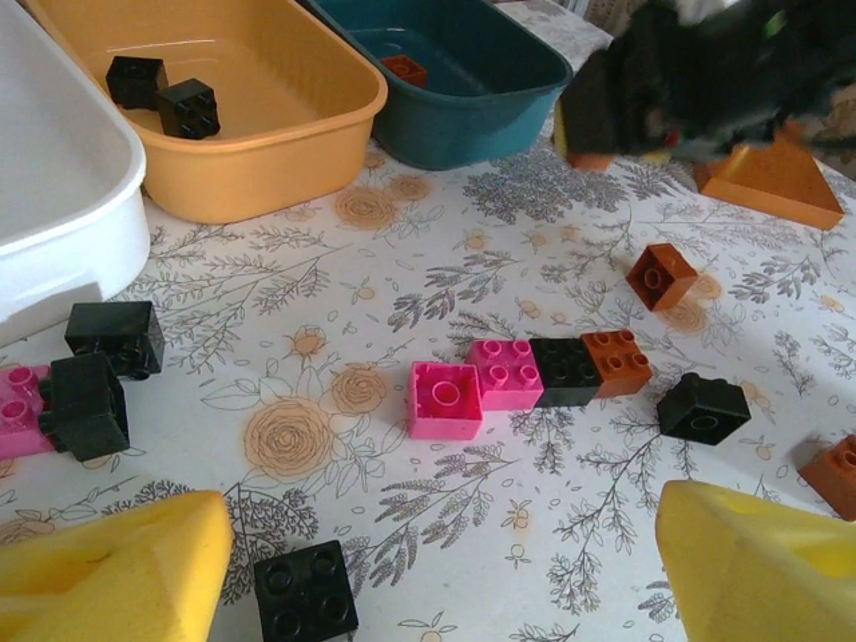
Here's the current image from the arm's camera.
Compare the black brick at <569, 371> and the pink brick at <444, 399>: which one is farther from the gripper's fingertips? the black brick
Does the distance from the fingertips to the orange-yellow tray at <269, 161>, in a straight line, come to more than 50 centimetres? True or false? false
